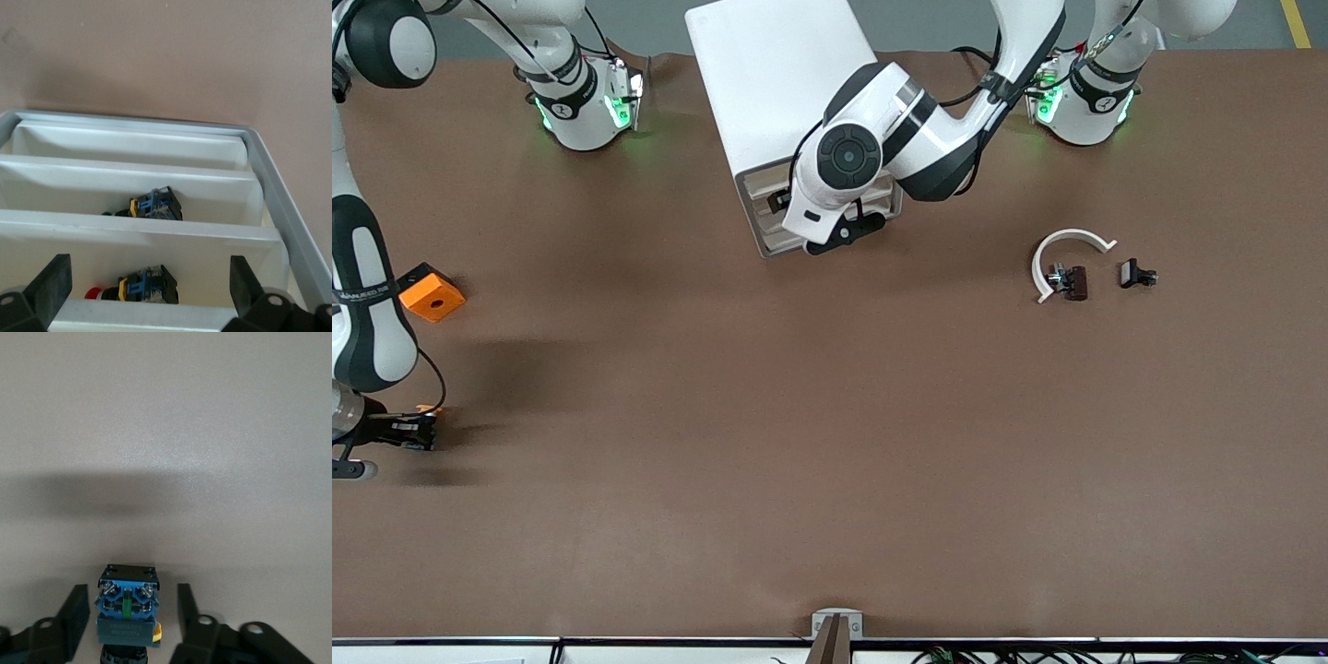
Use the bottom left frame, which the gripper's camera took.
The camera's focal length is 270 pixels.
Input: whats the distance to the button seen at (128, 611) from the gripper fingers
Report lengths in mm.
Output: 15 millimetres.
